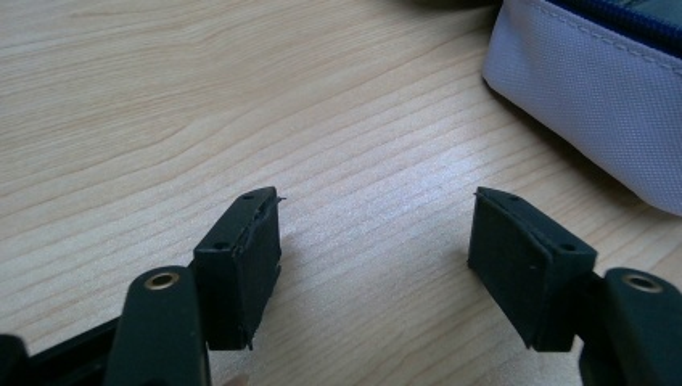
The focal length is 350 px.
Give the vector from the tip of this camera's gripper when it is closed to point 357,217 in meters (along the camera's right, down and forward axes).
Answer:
(-0.004, 0.001, 0.002)

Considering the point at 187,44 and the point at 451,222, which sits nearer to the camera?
the point at 451,222

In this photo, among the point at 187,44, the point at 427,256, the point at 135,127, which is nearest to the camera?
the point at 427,256

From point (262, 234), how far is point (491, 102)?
0.360ft

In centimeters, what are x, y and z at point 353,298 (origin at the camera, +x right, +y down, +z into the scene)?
(0.3, 3.1, 10.2)

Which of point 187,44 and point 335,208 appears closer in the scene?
point 335,208

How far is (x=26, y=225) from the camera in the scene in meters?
0.114

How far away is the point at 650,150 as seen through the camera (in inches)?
3.88

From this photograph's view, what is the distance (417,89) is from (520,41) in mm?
40

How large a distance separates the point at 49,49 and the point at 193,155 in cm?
10.0

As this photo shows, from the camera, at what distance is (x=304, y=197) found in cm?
11.9

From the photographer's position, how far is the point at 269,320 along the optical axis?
0.324ft

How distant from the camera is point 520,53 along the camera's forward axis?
4.97 inches

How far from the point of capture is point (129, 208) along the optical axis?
0.117 m

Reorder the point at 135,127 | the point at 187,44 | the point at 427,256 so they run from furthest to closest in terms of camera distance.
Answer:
the point at 187,44 > the point at 135,127 > the point at 427,256

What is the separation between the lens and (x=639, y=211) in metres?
0.115

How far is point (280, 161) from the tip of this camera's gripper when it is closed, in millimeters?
39

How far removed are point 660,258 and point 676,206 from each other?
18 mm

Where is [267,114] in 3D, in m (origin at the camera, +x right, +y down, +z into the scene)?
(-0.029, -0.031, 0.138)

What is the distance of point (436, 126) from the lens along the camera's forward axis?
135mm

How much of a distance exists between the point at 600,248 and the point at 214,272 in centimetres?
11.4

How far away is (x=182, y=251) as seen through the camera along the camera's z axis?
109mm

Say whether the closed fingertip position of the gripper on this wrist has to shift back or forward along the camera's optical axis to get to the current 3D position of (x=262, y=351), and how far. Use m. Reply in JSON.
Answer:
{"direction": "back", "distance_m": 0.019}

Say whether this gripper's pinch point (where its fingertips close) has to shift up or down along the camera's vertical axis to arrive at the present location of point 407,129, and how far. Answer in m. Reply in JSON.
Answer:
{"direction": "up", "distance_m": 0.032}

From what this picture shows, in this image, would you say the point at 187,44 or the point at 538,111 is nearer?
the point at 538,111

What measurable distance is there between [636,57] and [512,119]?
45mm

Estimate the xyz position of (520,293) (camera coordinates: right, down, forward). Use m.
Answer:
(0.037, 0.021, 0.072)
